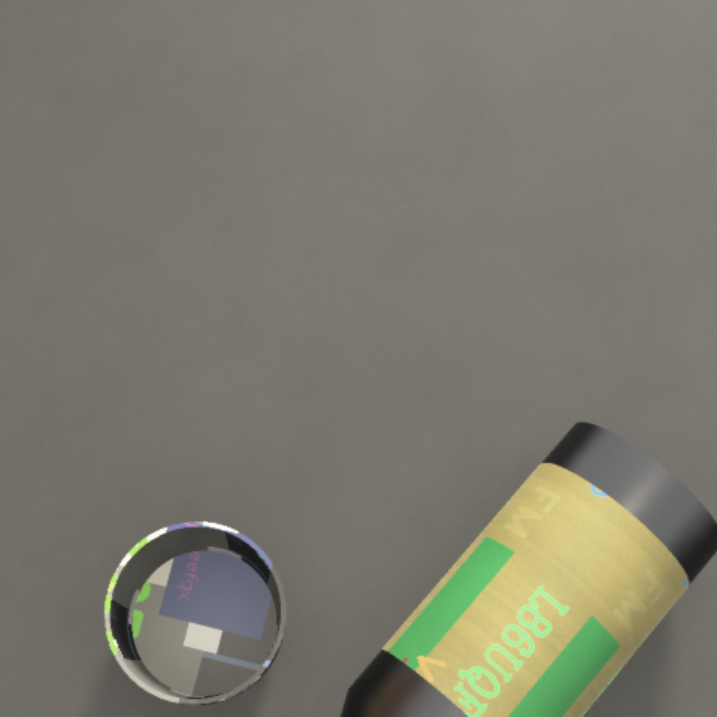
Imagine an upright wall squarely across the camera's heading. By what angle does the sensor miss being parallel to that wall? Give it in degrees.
76
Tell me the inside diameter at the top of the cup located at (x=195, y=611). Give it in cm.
4.5
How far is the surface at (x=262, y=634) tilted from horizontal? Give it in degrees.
0
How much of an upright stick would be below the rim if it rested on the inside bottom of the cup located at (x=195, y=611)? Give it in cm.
3.1
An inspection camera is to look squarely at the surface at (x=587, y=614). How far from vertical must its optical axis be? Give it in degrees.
20
